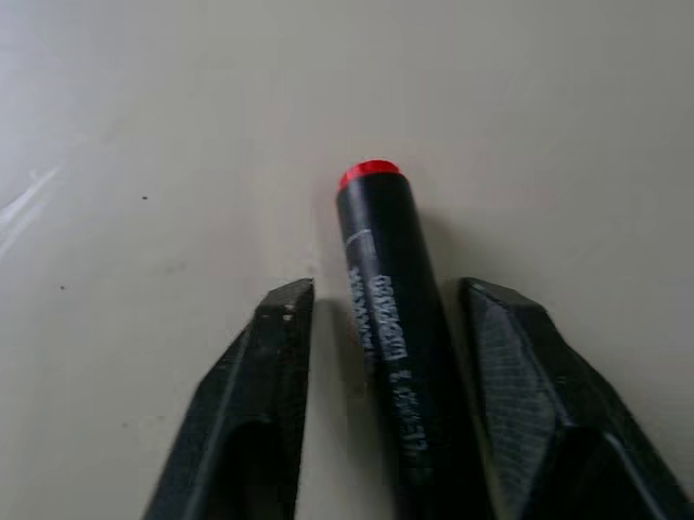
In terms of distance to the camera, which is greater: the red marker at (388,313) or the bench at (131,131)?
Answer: The bench.
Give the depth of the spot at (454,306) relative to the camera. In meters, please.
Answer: Around 0.103 m.
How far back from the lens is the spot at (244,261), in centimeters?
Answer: Around 10.9 cm.
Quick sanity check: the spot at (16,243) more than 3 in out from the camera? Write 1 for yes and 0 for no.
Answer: 1
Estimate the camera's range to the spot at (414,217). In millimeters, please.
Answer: Around 104 mm.
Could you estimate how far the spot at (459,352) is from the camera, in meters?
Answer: Around 0.102 m.
